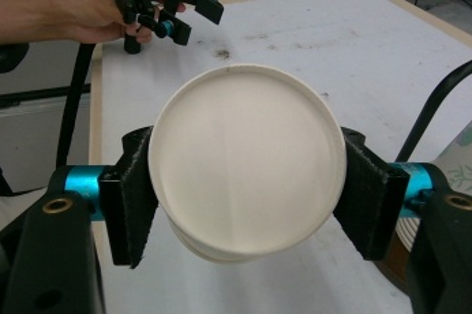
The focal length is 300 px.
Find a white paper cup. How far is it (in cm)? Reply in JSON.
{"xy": [247, 146], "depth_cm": 9.4}
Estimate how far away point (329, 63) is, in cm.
39.5
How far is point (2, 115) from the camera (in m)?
1.373
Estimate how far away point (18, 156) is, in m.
1.194
